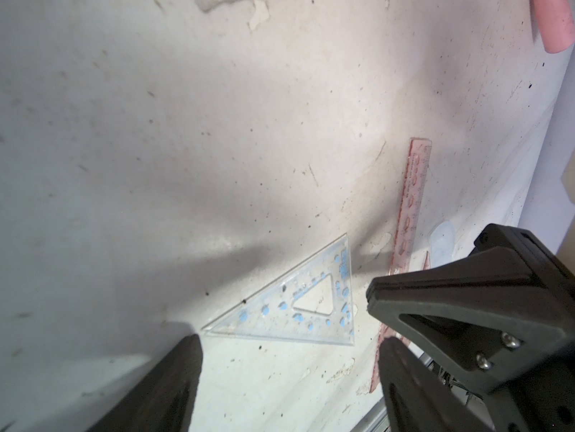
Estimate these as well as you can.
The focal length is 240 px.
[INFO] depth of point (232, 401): 4.7 inches
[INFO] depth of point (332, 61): 4.1 inches
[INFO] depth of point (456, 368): 5.2 inches
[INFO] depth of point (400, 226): 7.1 inches
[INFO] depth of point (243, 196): 3.7 inches
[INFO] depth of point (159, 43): 2.6 inches
